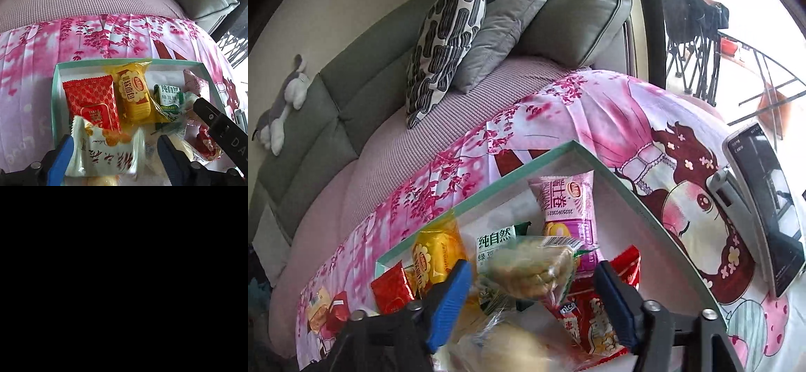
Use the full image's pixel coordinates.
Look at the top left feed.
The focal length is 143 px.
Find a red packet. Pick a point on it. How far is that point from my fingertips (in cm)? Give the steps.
Where the fingertips would meet: at (114, 137), depth ≈ 13.1 cm
Red packet: at (92, 100), depth ≈ 16.5 cm
Forward = object depth - fingertip depth = 16.5 - 13.1 = 3.4 cm
Right of the fingertips ≈ -2.6 cm
Down from the fingertips ≈ -3.4 cm
Distance = √(forward² + right² + down²) = √(3.4² + (-2.6)² + (-3.4)²) = 5.5 cm
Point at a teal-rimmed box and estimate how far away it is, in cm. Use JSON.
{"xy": [56, 102], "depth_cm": 18.7}
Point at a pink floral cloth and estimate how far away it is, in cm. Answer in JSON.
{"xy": [27, 56], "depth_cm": 22.6}
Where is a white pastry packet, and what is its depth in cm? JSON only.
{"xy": [103, 154], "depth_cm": 14.2}
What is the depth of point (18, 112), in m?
0.18
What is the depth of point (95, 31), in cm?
28.4
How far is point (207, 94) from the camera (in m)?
0.22
